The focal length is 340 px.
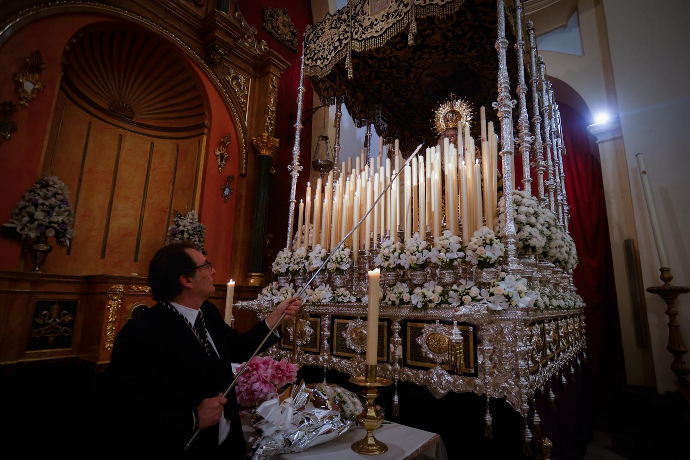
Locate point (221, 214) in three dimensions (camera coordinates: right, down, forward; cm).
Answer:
(-169, -21, 462)

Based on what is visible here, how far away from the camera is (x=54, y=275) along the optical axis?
3.21 meters

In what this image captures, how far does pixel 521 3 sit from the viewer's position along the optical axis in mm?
3430

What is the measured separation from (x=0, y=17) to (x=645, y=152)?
6.78 metres

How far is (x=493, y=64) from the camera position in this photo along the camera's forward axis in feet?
12.7

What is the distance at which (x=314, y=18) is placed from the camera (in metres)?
6.95

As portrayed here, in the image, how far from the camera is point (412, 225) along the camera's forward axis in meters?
2.83

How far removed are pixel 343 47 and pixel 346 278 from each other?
98.9 inches

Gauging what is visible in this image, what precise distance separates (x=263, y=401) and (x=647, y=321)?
466 centimetres

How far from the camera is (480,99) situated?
4504 mm

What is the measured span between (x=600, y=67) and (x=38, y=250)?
7560mm

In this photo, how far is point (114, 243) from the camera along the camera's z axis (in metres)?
4.29

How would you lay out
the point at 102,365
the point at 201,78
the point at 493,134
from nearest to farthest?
1. the point at 493,134
2. the point at 102,365
3. the point at 201,78

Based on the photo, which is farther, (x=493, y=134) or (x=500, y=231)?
(x=493, y=134)

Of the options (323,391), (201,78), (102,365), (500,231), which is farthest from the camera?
(201,78)

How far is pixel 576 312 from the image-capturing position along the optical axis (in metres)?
3.20

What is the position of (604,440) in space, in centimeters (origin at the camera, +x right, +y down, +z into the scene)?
(255, 206, 330)

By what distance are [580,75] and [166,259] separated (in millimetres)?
6484

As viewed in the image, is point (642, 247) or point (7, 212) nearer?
point (7, 212)

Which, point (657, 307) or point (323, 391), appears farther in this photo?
point (657, 307)

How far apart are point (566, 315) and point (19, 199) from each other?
486 centimetres

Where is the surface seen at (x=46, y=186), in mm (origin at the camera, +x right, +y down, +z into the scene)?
(-2799, -410, 3154)
